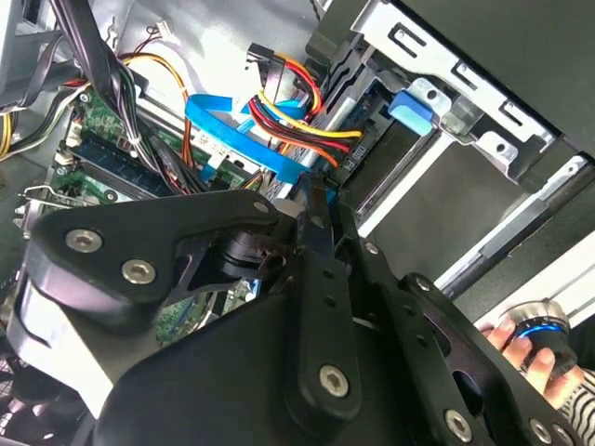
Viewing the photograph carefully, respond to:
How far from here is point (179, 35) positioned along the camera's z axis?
26.8 cm

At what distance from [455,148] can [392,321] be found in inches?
7.63

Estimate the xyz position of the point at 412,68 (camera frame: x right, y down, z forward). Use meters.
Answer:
(0.038, -0.050, 0.119)

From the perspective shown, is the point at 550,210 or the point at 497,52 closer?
the point at 497,52

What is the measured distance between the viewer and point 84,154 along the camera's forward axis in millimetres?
276

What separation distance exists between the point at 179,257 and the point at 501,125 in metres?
0.123

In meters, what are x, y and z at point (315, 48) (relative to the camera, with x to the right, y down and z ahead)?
(0.006, -0.054, 0.115)

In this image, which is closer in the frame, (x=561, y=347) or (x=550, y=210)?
(x=550, y=210)

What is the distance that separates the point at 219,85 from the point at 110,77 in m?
0.102

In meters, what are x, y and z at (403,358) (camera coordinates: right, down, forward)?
(0.023, 0.029, 0.077)

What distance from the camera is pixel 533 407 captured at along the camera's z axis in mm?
83

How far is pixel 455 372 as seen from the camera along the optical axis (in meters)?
0.100

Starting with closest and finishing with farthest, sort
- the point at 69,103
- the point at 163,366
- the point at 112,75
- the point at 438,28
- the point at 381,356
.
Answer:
the point at 163,366, the point at 381,356, the point at 438,28, the point at 112,75, the point at 69,103

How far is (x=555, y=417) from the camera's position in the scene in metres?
0.084

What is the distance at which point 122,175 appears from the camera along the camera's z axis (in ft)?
0.931

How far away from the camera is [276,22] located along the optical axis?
26.4 centimetres

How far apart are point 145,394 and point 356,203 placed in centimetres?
12.5

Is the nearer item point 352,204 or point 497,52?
point 497,52

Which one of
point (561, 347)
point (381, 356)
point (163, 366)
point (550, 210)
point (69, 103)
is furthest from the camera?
point (561, 347)

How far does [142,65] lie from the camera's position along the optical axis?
27.6cm

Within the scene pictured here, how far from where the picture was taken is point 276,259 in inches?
4.37

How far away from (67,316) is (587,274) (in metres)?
0.456

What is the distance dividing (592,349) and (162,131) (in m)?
0.793
